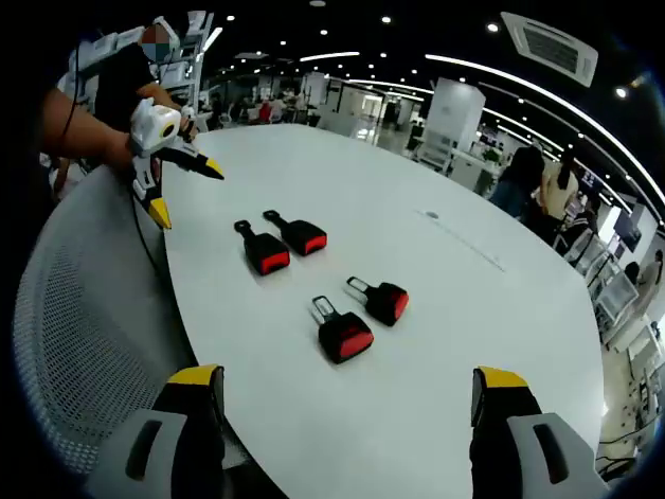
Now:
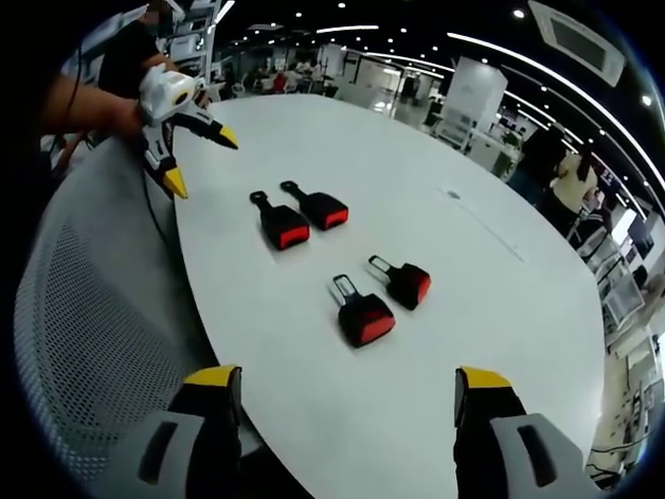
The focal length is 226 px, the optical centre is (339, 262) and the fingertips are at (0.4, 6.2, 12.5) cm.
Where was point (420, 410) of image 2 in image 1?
[403, 420]
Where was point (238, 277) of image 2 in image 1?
[223, 301]
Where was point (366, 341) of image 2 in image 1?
[346, 357]
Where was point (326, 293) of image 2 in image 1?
[306, 314]
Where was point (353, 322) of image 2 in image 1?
[332, 339]
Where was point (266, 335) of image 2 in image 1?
[250, 353]
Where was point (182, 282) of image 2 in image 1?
[171, 307]
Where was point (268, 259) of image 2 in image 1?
[251, 283]
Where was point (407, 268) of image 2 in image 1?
[384, 287]
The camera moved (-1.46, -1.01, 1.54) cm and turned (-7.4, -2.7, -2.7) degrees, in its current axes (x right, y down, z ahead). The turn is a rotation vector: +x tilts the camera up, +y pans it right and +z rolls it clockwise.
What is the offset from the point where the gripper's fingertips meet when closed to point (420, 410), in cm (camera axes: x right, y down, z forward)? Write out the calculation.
In image 1: (403, 420)
Lens distortion: too large to triangulate
Estimated depth ~ 19.6 cm
Right of the camera ~ 8.9 cm
Down from the camera ~ 16.2 cm
Offset = (right, down, depth) - fingertips = (8.9, 16.2, 19.6) - (0.4, 6.2, 12.5) = (8.5, 10.0, 7.1) cm
Is that point where the fingertips would close? no
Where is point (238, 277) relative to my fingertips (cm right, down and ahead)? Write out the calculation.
In image 1: (223, 301)
Lens distortion: too large to triangulate
Estimated depth ~ 26.8 cm
Right of the camera ~ -12.9 cm
Down from the camera ~ 1.9 cm
Offset = (right, down, depth) - fingertips = (-12.9, 1.9, 26.8) - (0.4, 6.2, 12.5) = (-13.3, -4.3, 14.3) cm
Is that point where the fingertips would close? no
